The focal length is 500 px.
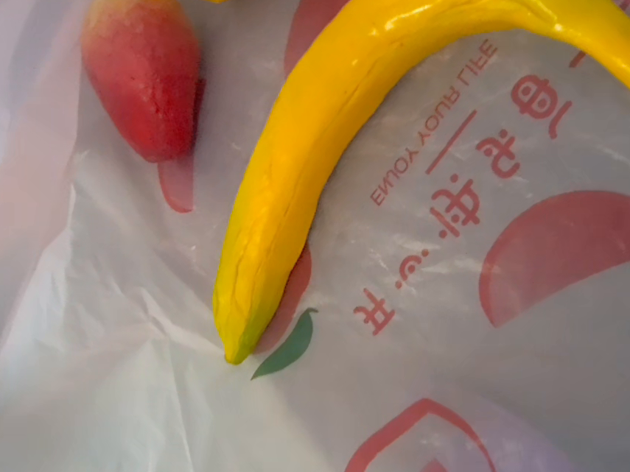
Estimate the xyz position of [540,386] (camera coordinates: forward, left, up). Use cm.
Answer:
(15.5, -7.4, -4.6)

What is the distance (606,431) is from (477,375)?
0.042m

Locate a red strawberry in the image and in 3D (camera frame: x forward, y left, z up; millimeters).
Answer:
(143,76), at (231, 74, 63)

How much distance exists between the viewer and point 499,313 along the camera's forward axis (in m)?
0.165

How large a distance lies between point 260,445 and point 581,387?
133 millimetres

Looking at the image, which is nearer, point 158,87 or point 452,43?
point 452,43

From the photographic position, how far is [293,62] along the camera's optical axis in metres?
0.224

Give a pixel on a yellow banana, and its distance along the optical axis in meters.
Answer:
(345, 71), 0.182 meters

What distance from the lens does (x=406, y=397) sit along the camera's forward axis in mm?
179

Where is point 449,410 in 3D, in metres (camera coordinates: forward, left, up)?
(0.165, -0.047, -0.057)

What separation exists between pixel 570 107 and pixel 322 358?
0.123 m

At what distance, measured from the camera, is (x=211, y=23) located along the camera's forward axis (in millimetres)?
254

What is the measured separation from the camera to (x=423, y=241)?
0.183m

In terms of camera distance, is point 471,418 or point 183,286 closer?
point 471,418

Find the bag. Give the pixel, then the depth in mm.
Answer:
[623,331], 145 mm

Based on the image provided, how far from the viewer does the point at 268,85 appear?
231mm

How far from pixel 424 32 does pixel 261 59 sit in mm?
84

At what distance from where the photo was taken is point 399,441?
0.576ft

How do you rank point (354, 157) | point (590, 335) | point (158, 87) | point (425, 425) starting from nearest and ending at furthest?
point (590, 335) < point (425, 425) < point (354, 157) < point (158, 87)

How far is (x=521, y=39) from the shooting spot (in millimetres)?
171
